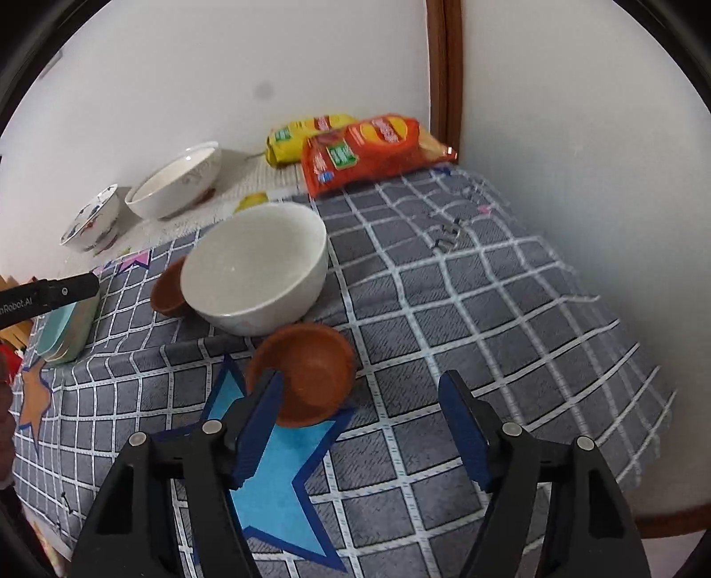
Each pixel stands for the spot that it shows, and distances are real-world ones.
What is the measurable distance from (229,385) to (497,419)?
0.185 m

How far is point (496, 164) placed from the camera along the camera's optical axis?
0.415 m

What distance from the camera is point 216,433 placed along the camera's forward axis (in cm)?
6.8

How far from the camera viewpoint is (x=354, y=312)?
212mm

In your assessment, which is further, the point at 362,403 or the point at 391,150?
the point at 391,150

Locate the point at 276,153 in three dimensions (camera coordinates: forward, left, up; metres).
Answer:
(0.369, 0.132, 0.234)

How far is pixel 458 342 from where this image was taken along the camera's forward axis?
190mm

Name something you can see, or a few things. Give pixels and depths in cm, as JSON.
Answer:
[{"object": "white bowl", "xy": [253, 267], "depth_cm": 23.1}]

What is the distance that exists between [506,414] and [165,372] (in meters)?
0.274

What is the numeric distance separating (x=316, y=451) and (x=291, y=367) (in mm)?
58

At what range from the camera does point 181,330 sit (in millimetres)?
221

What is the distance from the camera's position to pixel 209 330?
0.220m

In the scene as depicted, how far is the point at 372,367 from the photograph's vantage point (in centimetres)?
18.4

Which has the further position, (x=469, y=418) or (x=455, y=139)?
(x=455, y=139)

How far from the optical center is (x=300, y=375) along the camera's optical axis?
0.177 metres

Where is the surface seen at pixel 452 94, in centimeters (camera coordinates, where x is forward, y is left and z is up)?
(41.6, -18.6, 42.7)

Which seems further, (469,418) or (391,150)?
(391,150)

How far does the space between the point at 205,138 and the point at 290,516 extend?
0.601 meters
